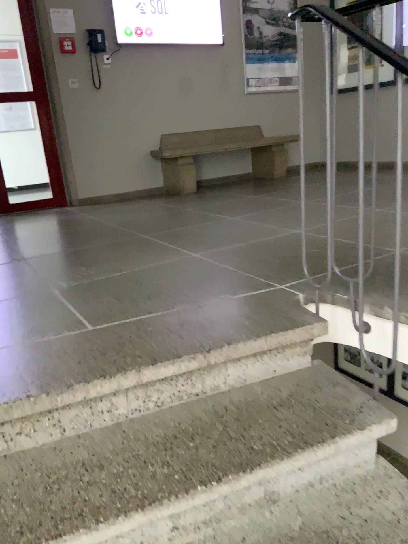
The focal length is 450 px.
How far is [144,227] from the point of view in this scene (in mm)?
3186

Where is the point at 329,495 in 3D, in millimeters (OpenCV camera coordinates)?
(328, 595, 1179)

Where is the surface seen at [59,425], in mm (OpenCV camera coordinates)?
(-387, 429, 1224)

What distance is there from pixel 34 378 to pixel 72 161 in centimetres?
362

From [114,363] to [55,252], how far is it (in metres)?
1.55

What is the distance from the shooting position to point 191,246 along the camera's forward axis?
2.52 meters

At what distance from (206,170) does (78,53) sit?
1689 mm

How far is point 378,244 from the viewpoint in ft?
4.69

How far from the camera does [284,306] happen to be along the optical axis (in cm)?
159

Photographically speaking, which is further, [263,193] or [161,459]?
[263,193]

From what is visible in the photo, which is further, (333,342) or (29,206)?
(29,206)

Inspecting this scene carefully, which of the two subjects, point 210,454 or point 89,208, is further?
point 89,208

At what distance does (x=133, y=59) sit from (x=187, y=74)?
60 cm

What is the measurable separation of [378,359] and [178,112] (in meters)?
4.19

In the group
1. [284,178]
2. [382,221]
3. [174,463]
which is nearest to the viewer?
[174,463]

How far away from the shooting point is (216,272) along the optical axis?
2.03m

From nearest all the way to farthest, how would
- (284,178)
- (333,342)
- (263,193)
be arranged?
(333,342) → (263,193) → (284,178)

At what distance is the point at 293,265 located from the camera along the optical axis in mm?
2053

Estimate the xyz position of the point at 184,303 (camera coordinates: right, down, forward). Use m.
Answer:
(-0.07, 0.14, 1.69)

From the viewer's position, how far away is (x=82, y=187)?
4.61 meters

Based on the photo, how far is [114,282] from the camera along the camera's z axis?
2.01 m

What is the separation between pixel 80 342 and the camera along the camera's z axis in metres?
1.44

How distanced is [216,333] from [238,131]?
396 centimetres
